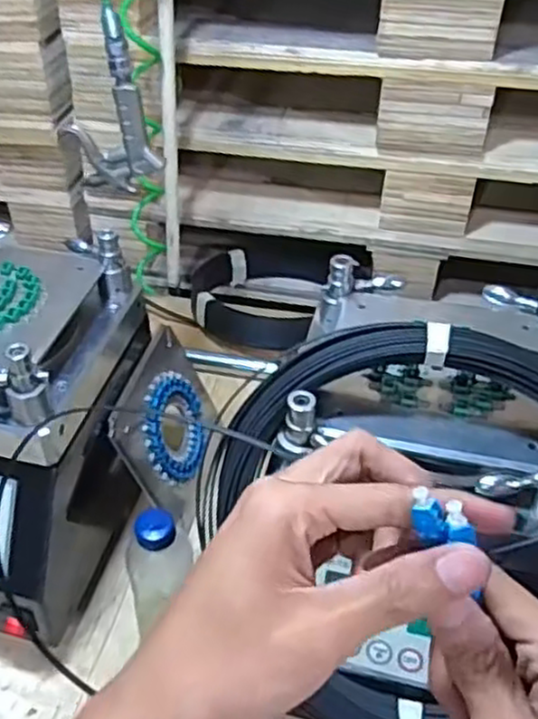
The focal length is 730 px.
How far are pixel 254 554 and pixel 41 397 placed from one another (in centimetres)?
34.9

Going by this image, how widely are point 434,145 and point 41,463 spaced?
68.3cm

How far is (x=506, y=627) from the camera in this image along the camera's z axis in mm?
277

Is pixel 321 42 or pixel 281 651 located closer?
pixel 281 651

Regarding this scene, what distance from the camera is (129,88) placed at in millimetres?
675

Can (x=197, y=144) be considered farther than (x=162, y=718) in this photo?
Yes

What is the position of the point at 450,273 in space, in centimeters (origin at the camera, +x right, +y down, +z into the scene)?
(27.5, -13.2, 112.6)

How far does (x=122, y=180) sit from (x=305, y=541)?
1.859 ft

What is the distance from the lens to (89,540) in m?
0.752

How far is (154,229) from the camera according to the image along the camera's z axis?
118.7 cm

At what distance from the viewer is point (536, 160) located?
39.18 inches

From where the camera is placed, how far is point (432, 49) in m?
0.918

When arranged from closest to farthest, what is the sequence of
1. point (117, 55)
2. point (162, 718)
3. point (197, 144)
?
point (162, 718) < point (117, 55) < point (197, 144)

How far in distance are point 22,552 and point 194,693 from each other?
0.394 meters

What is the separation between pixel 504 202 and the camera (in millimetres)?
1324

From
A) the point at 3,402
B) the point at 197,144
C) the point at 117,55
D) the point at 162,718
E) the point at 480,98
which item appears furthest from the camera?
the point at 197,144

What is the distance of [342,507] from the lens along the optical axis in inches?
10.85

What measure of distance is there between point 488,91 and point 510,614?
0.806 meters

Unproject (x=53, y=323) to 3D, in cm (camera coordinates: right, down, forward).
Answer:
(-18.7, -3.1, 61.6)

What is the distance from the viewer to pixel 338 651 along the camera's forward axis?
10.21 inches

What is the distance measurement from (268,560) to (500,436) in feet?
0.974

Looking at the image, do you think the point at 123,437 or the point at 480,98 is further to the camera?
the point at 480,98

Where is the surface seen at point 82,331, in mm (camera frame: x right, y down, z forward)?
(-173, -26, 659)
